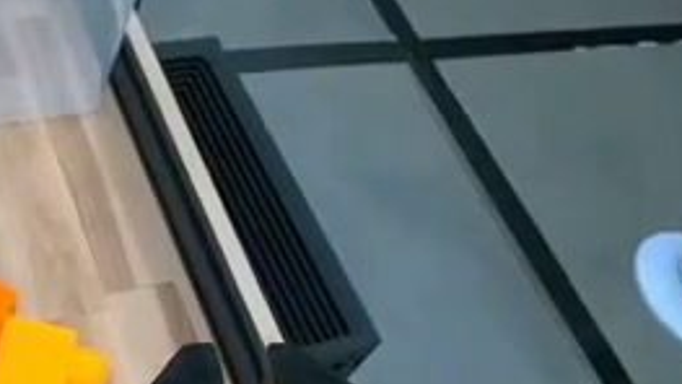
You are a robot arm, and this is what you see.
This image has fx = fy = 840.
Question: i need the depth for point (250, 105)
Measure in metres. Just the number.
Answer: 1.05

Question: Need to know the nearer one: point (343, 19) or point (457, 250).
Answer: point (457, 250)

Question: Give me the depth of point (538, 312). Measure in metres. Just the number.
Answer: 1.76

Question: Camera-wise, point (333, 146) or point (76, 240), which is closer?
Answer: point (76, 240)

